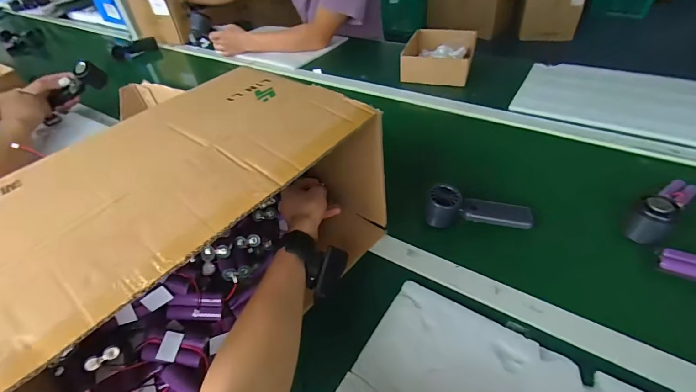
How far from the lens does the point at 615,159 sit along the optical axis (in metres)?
0.693

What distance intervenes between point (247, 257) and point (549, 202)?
33.46 inches

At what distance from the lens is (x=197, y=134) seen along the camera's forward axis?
0.382m

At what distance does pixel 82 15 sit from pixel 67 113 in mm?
1216

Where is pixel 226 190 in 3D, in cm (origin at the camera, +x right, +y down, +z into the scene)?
(-11.4, -0.5, 32.3)

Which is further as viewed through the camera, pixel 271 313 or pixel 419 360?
pixel 419 360

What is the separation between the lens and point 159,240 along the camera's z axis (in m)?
0.286

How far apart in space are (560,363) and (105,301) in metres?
0.439

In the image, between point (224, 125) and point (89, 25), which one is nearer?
point (224, 125)

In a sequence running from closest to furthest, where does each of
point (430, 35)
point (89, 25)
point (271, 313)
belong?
point (271, 313)
point (430, 35)
point (89, 25)

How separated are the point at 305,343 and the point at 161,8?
4.276ft

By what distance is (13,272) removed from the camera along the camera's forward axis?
0.896ft

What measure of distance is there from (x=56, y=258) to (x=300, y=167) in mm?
215

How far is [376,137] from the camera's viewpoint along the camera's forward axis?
1.388 ft

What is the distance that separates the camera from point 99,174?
0.349 metres

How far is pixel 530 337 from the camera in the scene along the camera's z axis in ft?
1.338

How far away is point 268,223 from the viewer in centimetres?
51.7

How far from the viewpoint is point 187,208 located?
311mm

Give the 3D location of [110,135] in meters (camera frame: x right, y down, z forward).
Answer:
(-0.277, -0.071, 0.403)

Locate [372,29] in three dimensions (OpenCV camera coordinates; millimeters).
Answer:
(90, -609, 1265)

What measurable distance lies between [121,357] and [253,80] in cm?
37.7

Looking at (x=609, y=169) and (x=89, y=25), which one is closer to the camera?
(x=609, y=169)

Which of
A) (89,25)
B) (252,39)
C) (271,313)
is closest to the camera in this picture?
(271,313)
